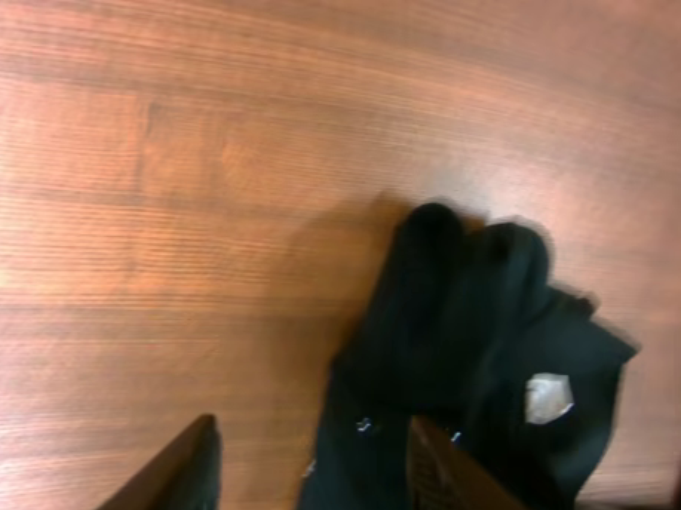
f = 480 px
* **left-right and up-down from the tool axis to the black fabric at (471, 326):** 9.2 cm right, 8.7 cm down
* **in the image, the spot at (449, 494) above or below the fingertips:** below
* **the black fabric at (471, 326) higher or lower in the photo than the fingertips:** higher
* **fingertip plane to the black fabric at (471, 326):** 17.4 cm
